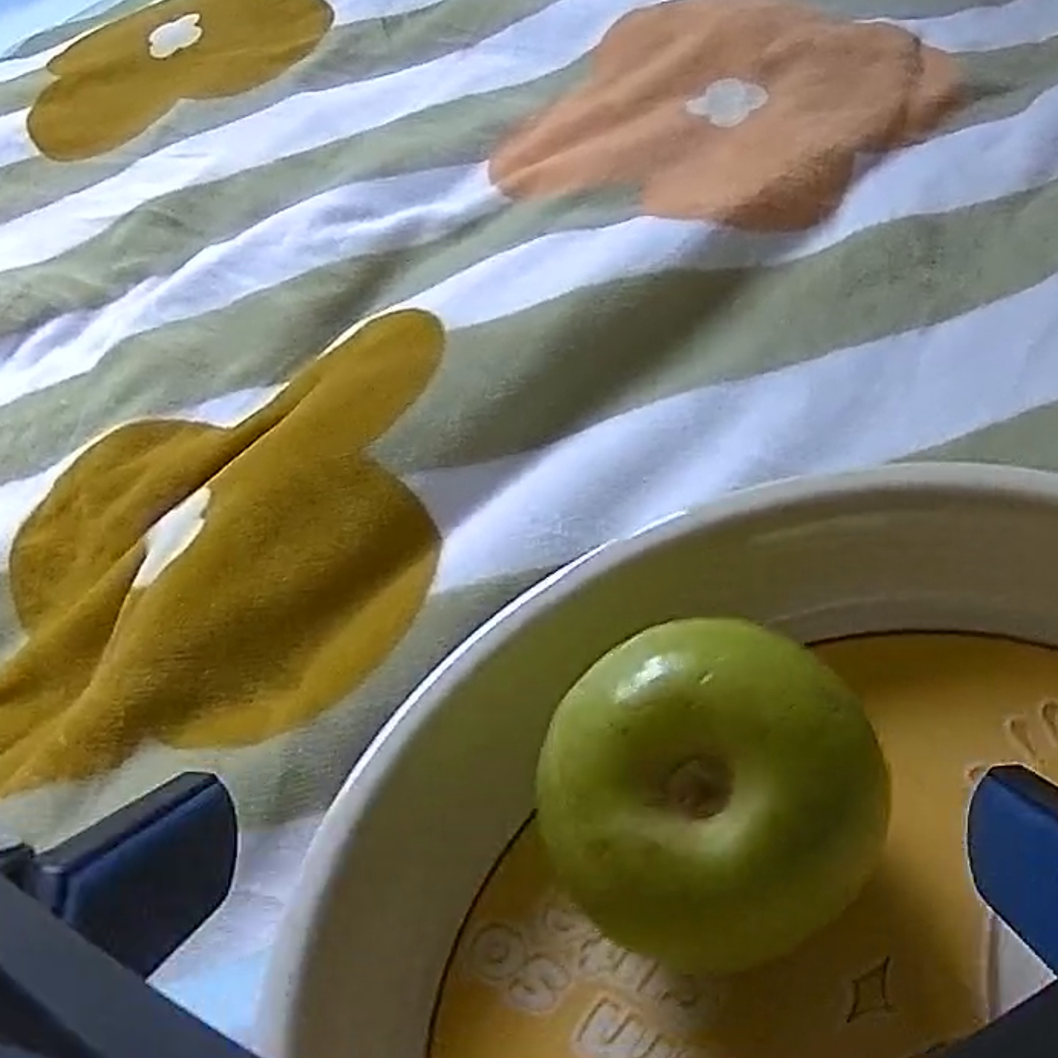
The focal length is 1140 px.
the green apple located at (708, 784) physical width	5 centimeters
